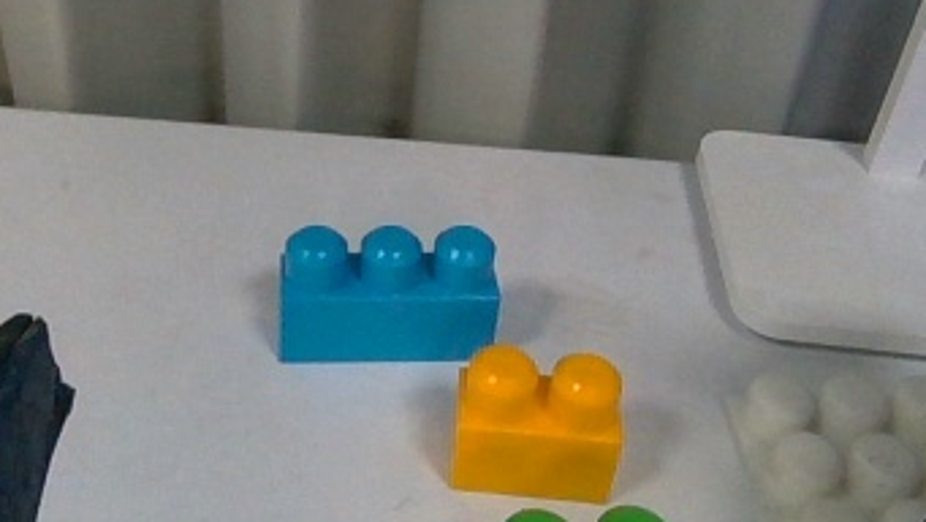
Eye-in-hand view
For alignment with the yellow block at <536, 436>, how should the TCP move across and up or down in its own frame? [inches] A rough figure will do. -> right by 2 inches, down by 9 inches
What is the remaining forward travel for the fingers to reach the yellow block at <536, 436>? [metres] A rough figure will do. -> 0.23 metres
